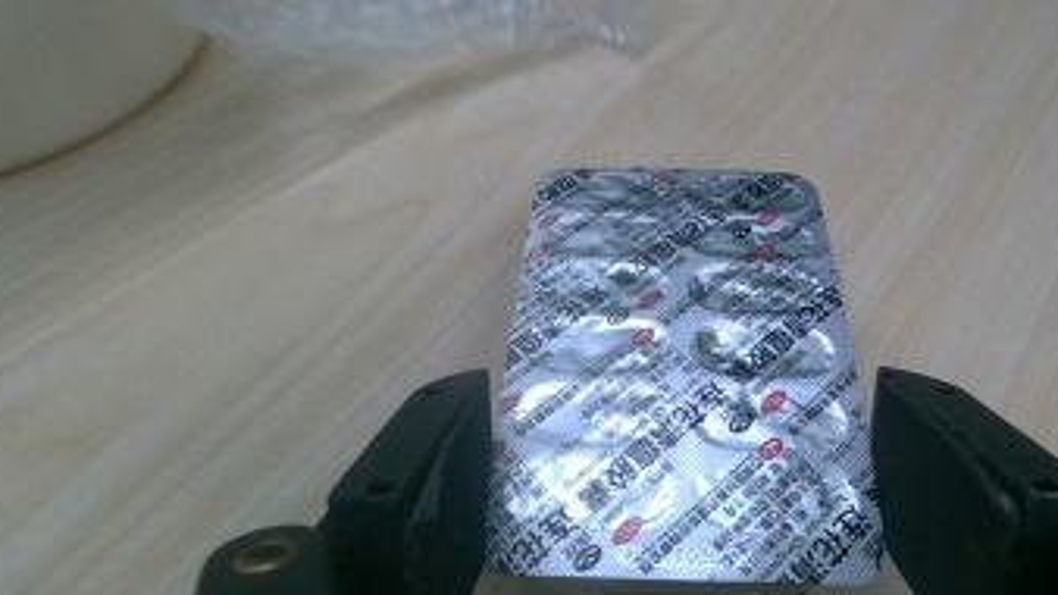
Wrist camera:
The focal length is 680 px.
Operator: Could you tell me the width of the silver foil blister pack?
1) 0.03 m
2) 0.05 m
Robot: 2
